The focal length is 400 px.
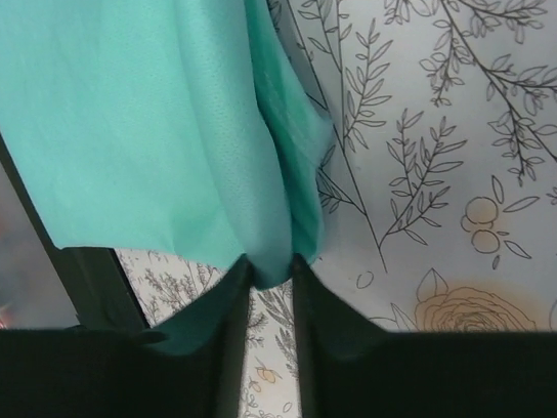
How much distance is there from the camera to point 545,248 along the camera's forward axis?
0.116 metres

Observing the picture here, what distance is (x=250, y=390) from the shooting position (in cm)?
25.0

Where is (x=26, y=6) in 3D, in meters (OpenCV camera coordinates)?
(-0.109, -0.087, 0.171)

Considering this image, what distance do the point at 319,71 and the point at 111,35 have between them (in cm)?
8.2

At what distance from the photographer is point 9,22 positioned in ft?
0.590

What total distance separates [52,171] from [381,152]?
0.167 metres

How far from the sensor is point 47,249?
37.3cm

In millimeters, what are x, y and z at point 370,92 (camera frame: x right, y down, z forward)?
(29, -37, 129)

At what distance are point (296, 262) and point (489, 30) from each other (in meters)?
0.085

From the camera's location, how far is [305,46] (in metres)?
0.136

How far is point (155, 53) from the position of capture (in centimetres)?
14.7

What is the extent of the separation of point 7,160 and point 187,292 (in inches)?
8.82

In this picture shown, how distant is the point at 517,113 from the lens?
107 mm

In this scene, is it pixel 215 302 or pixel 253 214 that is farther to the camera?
pixel 253 214

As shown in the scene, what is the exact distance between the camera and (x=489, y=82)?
10.8 cm

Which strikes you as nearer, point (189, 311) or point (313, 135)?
point (189, 311)

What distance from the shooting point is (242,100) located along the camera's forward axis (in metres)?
0.124

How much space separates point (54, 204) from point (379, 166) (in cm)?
17.8

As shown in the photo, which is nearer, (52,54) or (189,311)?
(189,311)

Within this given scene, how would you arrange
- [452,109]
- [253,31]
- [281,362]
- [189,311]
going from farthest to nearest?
[281,362] → [253,31] → [452,109] → [189,311]

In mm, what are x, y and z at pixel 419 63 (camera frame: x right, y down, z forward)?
(41, -42, 116)

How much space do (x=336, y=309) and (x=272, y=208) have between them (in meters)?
0.053

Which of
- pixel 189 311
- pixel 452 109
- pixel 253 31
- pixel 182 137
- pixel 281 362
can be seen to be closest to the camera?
pixel 189 311
